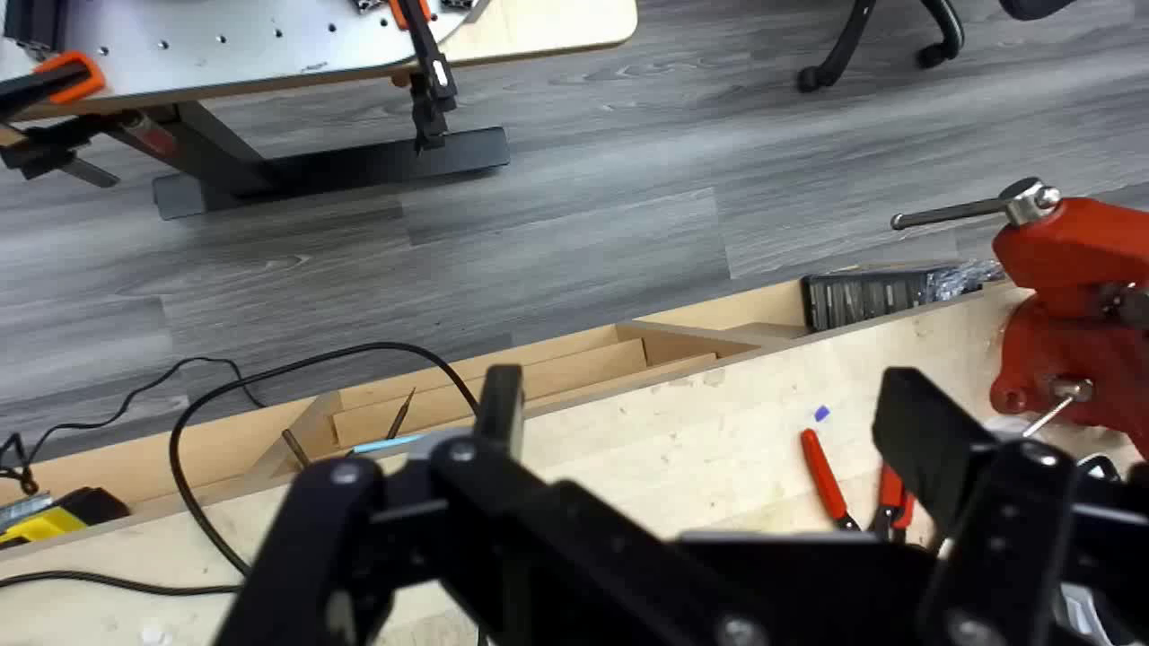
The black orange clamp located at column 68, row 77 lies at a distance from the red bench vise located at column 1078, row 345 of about 83.4cm.
